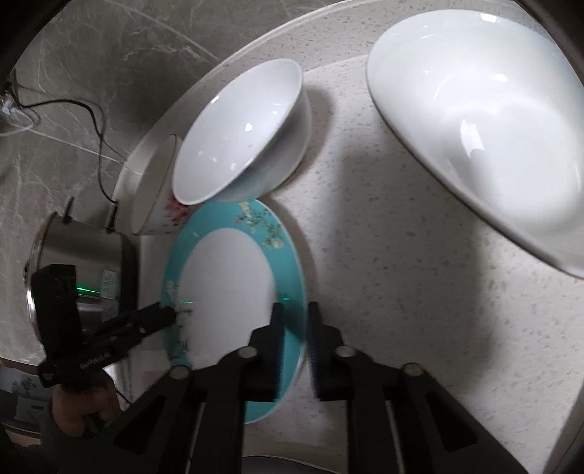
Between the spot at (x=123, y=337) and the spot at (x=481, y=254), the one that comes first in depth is the spot at (x=481, y=254).
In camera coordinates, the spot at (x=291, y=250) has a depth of 137 millimetres.
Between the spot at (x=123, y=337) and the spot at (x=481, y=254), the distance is 261 millimetres.
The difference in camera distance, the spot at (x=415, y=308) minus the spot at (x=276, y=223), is -46 millimetres.
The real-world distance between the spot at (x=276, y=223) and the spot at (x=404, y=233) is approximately 80 millimetres.
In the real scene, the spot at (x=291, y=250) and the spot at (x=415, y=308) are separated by 80 millimetres, point to point.
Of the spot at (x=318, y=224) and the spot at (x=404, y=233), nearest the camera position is the spot at (x=404, y=233).
